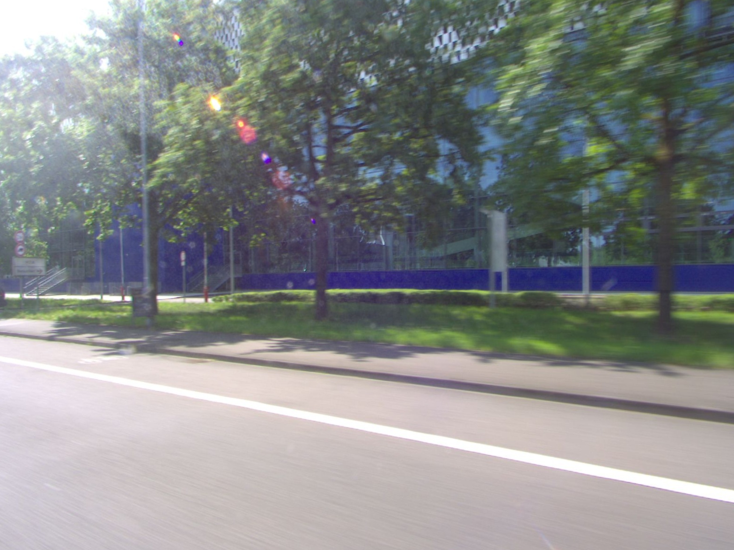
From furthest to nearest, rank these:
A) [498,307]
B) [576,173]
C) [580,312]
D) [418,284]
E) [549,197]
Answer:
[418,284]
[498,307]
[580,312]
[549,197]
[576,173]

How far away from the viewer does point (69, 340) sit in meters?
12.6

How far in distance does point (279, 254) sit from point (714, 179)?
58.6m

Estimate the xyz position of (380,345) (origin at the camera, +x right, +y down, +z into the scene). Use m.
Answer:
(0.30, 1.49, 10.02)

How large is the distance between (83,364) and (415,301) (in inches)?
583

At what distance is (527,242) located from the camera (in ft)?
153

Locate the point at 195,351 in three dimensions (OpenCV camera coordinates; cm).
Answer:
(-373, 161, 991)

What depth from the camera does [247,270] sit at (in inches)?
2049

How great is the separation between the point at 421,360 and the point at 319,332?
386cm

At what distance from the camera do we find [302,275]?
143 ft

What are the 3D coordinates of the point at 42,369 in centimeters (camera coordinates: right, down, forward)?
(-602, 168, 840)

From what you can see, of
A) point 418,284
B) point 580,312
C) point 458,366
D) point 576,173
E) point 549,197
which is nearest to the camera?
point 458,366

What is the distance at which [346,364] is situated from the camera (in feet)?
26.7

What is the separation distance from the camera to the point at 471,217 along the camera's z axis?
50.2 meters

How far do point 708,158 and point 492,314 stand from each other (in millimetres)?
8134

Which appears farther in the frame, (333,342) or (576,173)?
(576,173)

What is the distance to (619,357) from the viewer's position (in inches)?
315

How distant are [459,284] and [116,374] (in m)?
29.7

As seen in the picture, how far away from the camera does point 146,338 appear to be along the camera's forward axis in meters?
12.1

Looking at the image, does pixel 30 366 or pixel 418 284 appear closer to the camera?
pixel 30 366

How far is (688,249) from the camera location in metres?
27.9

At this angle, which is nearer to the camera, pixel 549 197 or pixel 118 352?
pixel 118 352

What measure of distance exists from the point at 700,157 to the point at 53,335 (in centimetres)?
1747
